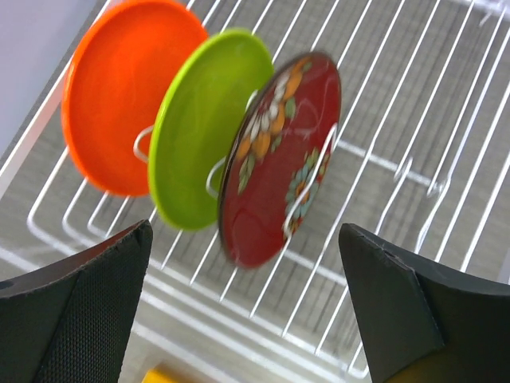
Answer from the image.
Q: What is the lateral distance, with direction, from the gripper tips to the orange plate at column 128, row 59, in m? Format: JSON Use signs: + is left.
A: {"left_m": 0.080}
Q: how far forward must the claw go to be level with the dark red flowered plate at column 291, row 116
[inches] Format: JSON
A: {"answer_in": 3.6}
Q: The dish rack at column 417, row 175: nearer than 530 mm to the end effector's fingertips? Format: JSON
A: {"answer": true}
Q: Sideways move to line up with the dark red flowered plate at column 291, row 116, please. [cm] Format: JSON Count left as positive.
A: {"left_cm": -2.8}
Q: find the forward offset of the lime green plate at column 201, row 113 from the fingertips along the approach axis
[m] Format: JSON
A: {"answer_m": 0.081}
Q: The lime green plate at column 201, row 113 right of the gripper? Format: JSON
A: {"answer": false}
